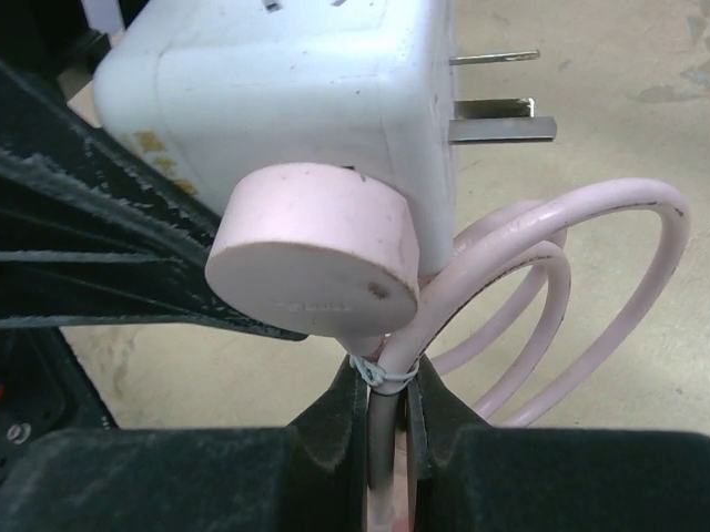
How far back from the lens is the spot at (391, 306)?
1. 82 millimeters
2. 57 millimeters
1

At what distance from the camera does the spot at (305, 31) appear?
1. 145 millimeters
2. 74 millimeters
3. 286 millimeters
2

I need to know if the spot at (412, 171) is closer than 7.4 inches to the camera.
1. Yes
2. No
1

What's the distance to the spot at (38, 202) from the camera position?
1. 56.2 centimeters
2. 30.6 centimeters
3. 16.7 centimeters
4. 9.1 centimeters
4

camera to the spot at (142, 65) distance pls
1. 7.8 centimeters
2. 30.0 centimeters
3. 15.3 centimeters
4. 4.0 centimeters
1

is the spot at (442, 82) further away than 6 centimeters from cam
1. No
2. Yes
2

